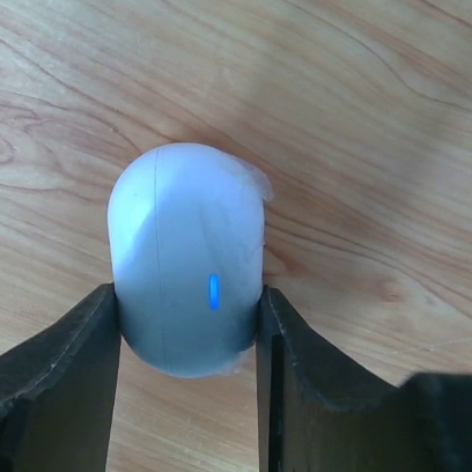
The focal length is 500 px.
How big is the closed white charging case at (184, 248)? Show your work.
Physical size ≈ 6.4 cm
Endpoints: (174, 375), (193, 144)
Size in the image = √((193 - 174)² + (375 - 144)²) = 232 px
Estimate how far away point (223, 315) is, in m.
0.130
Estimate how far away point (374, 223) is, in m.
0.137
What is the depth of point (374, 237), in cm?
13.9
